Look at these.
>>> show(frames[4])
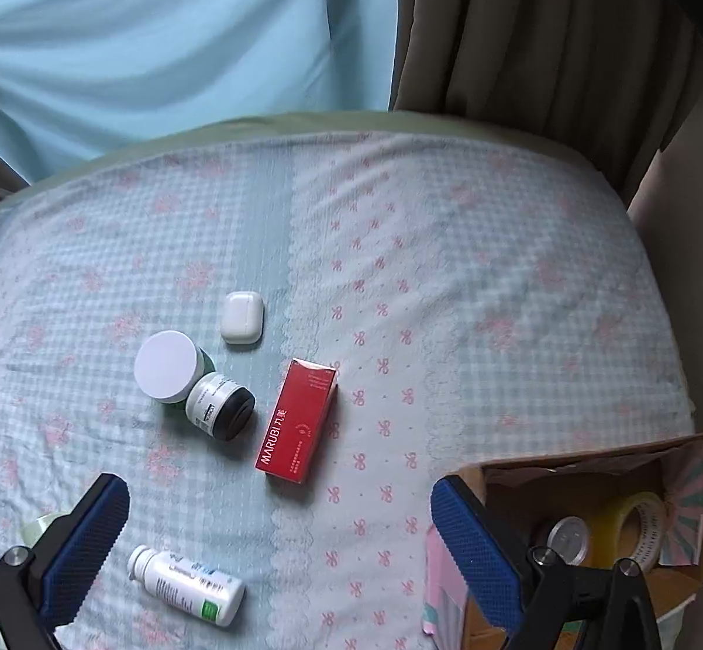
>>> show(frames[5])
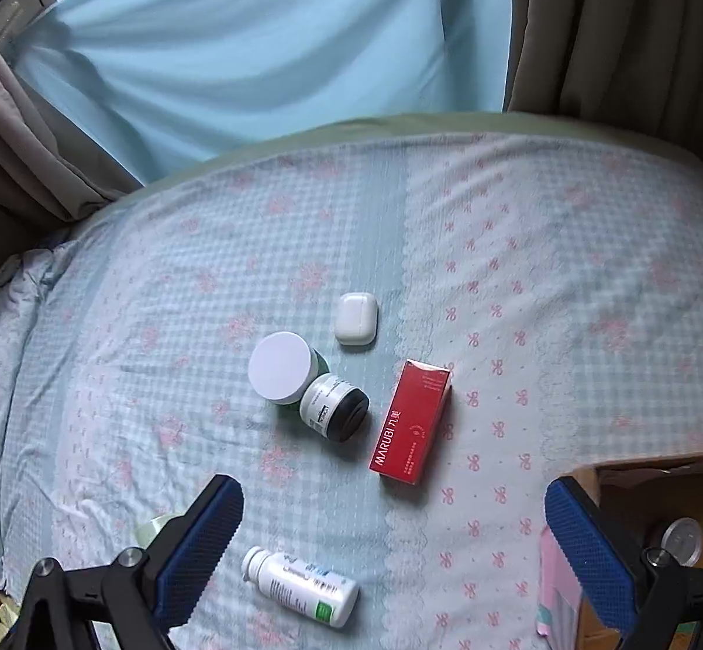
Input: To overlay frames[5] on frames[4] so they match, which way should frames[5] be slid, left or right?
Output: left
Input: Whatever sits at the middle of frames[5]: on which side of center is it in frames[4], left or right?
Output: left
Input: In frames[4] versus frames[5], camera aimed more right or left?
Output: right
